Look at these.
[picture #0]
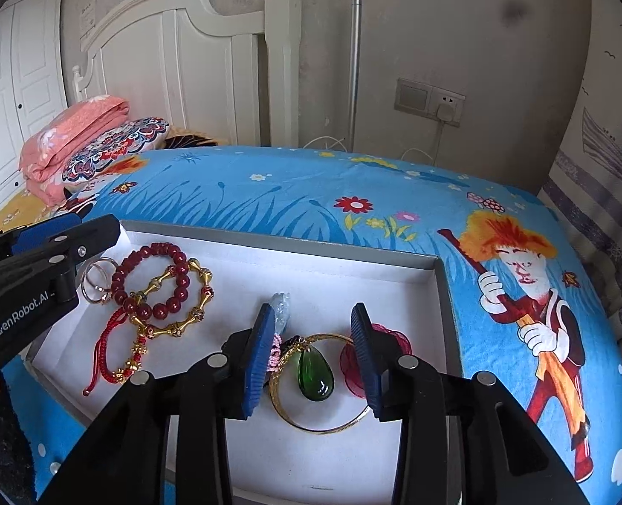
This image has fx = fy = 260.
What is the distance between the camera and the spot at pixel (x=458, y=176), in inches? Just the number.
13.9
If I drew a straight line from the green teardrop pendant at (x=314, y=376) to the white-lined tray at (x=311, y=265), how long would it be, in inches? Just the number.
3.4
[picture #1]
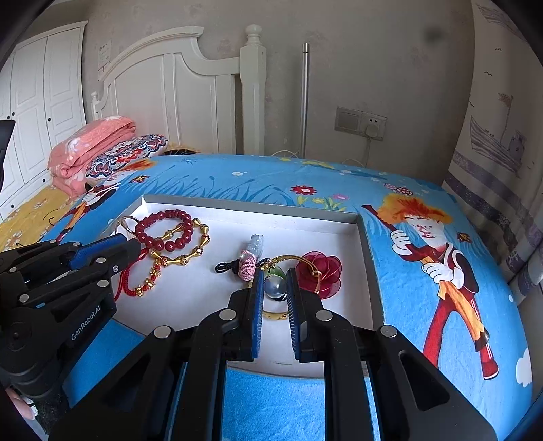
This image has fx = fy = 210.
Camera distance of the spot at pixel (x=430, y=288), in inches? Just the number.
6.9
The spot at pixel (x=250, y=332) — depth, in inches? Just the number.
2.8
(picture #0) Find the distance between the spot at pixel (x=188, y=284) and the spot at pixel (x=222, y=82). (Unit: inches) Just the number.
29.1
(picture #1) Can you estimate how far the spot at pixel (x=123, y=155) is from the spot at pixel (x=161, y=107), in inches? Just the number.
16.9
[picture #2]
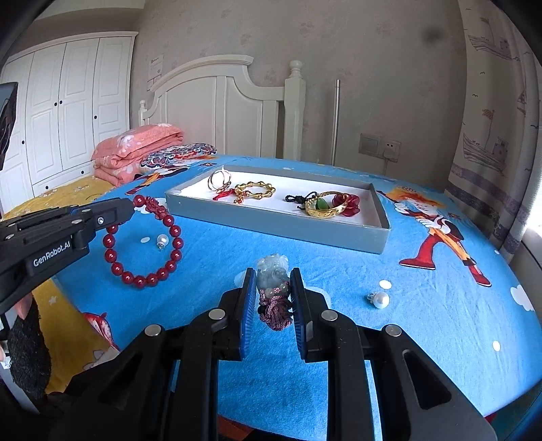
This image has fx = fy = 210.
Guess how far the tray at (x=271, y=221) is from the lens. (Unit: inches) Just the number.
9.2
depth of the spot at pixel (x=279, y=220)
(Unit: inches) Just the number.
9.1
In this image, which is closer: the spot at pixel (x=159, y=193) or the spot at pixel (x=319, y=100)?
spot at pixel (x=159, y=193)
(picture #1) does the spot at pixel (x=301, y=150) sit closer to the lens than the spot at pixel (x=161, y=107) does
Yep.
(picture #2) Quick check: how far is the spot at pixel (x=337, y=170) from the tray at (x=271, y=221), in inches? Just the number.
14.7
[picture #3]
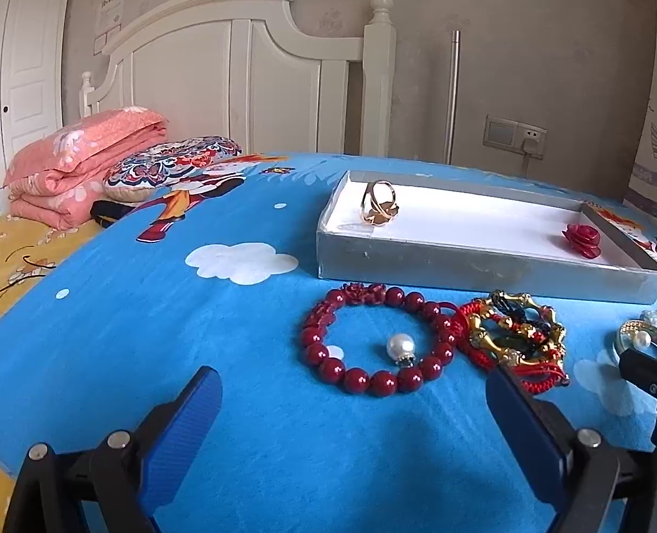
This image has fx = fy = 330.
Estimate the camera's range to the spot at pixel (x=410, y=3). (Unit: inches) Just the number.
27.3
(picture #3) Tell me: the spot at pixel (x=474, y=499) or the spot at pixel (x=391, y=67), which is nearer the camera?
spot at pixel (x=474, y=499)
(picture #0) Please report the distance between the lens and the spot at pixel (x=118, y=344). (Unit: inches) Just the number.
6.0
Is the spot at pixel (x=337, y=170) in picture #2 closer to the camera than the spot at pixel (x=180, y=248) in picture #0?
Nope.
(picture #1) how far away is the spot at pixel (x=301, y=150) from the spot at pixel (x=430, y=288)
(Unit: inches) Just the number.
23.6
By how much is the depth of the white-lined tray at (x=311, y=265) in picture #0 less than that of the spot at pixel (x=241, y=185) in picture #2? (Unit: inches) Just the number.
6.4
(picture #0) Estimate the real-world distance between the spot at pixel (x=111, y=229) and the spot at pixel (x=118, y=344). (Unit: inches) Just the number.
3.7
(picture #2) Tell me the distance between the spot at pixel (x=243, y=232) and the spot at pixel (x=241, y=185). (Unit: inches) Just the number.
5.5
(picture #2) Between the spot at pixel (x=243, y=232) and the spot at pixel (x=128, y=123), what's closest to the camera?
spot at pixel (x=243, y=232)
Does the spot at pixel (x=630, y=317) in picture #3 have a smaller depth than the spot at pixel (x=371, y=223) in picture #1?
Yep.
